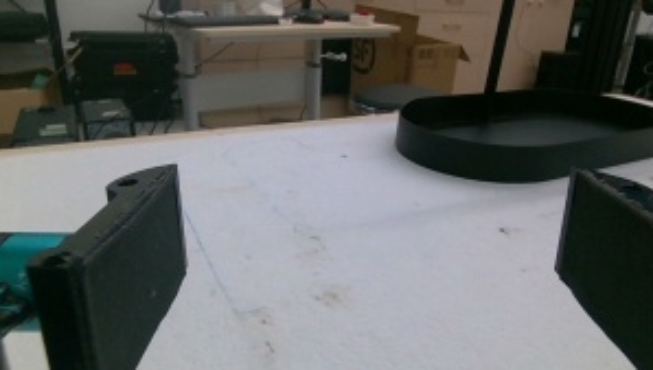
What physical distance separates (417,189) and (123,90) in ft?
6.085

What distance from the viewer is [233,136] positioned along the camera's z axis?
1.628ft

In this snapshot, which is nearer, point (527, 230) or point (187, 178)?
point (527, 230)

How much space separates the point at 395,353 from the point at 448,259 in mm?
92

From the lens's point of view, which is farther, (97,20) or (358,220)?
(97,20)

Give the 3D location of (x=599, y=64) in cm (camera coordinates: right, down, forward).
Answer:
(50.7, -22.5, 87.5)

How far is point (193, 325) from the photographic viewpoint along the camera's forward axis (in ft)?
0.686

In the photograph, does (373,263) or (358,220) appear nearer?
(373,263)

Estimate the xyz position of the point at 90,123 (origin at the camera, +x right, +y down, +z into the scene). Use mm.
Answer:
(-558, -146, 1116)

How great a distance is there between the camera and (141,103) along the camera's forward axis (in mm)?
1981

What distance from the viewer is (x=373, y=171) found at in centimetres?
41.6

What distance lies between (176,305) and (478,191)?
25.5 cm

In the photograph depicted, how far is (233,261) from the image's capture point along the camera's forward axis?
26.1cm

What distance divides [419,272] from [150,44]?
1.918 m

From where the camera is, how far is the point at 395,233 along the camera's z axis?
0.304 m

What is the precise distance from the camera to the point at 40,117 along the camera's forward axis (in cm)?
116.1

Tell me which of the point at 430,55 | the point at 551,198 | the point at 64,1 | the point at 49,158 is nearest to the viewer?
the point at 551,198

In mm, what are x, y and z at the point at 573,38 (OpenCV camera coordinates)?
(1419, -846, 2702)

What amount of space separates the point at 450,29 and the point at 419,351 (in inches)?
94.99

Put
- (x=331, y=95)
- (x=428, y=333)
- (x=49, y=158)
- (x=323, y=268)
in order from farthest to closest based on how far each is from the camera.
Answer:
(x=331, y=95)
(x=49, y=158)
(x=323, y=268)
(x=428, y=333)

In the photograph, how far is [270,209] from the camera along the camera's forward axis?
33.1 centimetres

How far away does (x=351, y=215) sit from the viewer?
328 millimetres

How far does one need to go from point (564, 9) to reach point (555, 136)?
253.7 centimetres
